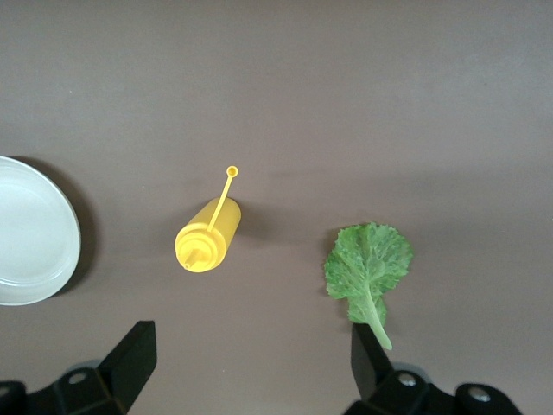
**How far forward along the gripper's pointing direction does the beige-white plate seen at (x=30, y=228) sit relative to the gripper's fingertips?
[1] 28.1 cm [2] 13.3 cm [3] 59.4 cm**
[1]

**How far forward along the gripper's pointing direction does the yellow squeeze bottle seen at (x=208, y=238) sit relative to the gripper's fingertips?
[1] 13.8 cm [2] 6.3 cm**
[1]

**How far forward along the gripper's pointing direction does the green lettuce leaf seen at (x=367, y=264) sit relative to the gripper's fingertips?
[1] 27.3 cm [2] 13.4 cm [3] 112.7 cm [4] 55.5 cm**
[1]

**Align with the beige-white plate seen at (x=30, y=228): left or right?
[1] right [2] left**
[2]

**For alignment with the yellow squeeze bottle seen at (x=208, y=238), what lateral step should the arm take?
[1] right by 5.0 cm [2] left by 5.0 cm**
[2]

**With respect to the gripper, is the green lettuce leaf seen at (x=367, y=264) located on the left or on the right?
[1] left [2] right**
[2]

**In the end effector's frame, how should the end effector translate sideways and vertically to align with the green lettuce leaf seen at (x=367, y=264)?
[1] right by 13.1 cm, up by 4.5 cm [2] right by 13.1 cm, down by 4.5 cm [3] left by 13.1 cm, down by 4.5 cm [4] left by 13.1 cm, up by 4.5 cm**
[2]

